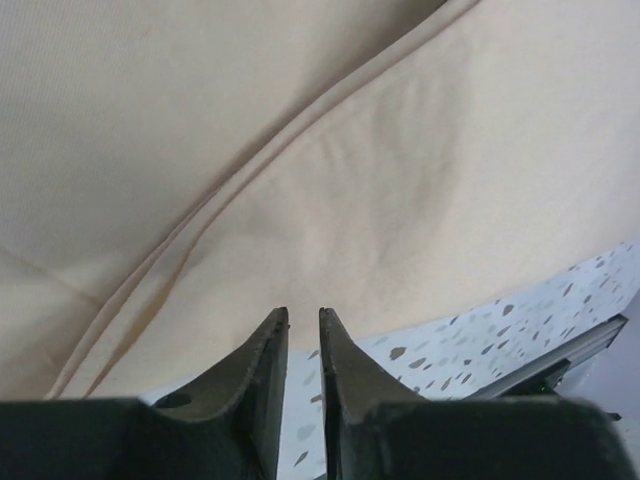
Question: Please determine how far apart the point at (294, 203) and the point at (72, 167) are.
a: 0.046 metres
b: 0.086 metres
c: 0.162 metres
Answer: b

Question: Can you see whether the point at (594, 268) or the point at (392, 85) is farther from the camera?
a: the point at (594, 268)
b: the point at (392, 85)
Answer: a

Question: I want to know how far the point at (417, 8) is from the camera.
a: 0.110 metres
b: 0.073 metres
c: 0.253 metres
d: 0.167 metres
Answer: d

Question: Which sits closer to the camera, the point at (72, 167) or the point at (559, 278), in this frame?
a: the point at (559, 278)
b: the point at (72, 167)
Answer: b

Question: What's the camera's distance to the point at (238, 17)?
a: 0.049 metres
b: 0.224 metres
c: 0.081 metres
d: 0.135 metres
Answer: d

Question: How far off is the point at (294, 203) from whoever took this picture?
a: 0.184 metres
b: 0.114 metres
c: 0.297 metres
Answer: a

